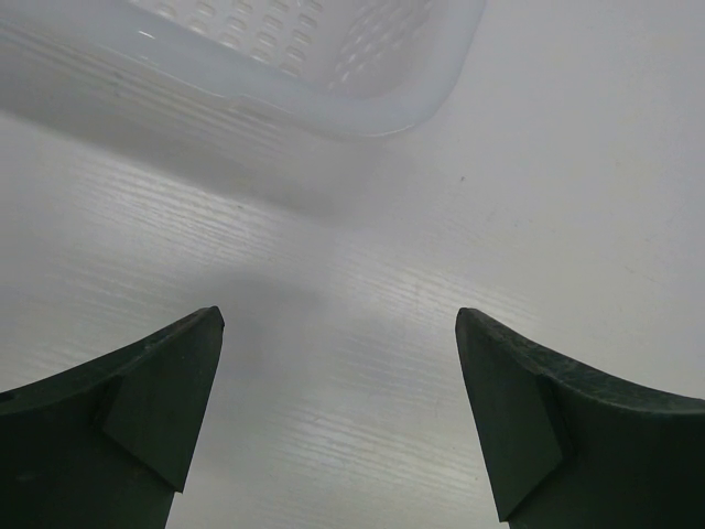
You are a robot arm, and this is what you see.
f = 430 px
[INFO] which nearer the spot at <459, 227> vs the spot at <218, 262>: spot at <218, 262>
[INFO] closest to lens, the spot at <137, 131> or the spot at <405, 22>: spot at <405, 22>
[INFO] the spot at <459, 227> to the spot at <278, 174> dist (cm): 10.9
[INFO] the spot at <278, 174> depth (from camera) (cm): 22.4
[INFO] the spot at <261, 141> distance from viewpoint (cm): 22.2
